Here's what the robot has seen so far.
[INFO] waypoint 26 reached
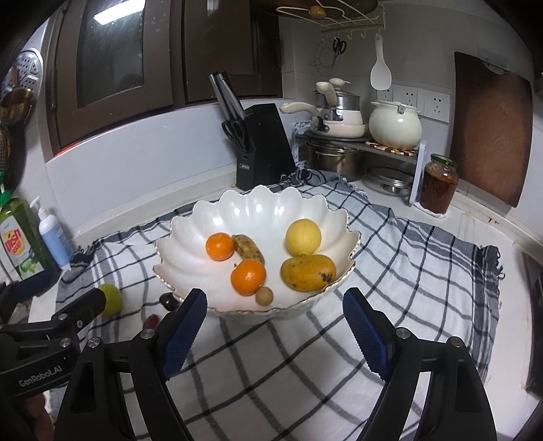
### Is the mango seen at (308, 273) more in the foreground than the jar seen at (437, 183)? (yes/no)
yes

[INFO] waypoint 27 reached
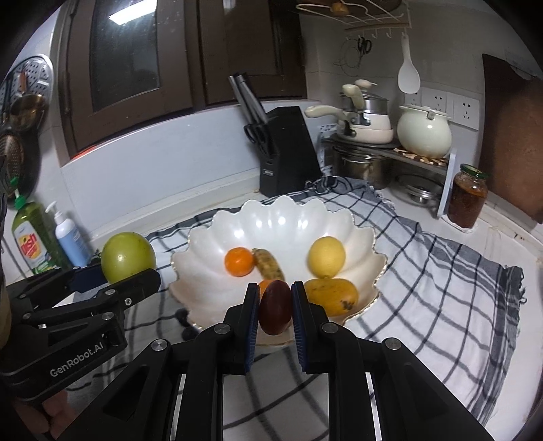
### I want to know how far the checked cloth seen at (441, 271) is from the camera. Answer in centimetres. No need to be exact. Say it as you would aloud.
twenty-seven centimetres

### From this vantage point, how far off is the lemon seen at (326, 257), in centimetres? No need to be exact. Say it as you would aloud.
twenty-seven centimetres

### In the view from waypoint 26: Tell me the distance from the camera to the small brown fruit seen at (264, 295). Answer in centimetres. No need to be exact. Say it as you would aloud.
twenty-four centimetres

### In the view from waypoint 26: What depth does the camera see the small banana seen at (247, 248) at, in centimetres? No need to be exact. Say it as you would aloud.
thirty-one centimetres

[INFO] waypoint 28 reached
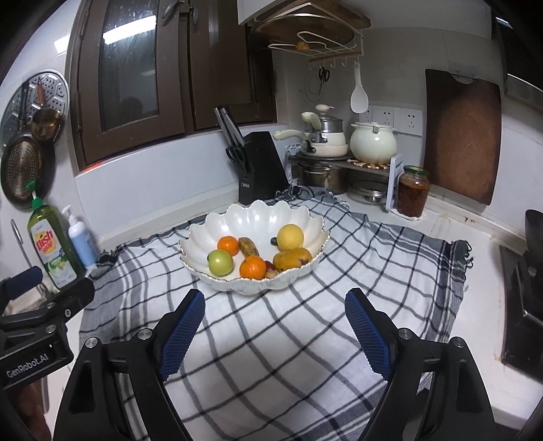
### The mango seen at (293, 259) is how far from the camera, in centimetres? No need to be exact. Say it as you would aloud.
thirty-four centimetres

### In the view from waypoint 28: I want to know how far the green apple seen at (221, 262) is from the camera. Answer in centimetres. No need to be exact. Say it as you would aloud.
thirty-six centimetres

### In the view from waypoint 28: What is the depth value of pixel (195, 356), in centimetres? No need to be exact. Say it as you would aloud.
twenty-four centimetres

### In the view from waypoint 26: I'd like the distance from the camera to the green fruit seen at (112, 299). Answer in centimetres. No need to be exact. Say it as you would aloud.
twenty-two centimetres

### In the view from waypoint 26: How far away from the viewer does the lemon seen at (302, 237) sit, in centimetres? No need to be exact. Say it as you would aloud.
twenty-nine centimetres

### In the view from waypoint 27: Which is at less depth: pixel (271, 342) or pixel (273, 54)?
pixel (271, 342)

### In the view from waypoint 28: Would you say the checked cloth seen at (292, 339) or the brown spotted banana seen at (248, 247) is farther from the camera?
the brown spotted banana

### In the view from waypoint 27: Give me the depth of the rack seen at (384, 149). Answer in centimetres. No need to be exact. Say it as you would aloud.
forty-seven centimetres

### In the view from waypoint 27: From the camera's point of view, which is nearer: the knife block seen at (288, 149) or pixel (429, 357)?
pixel (429, 357)

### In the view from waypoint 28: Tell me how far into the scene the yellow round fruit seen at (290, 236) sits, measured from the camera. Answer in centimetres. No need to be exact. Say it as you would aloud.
forty centimetres

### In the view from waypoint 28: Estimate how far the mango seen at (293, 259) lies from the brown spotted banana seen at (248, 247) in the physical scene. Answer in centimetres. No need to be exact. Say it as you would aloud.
ten centimetres

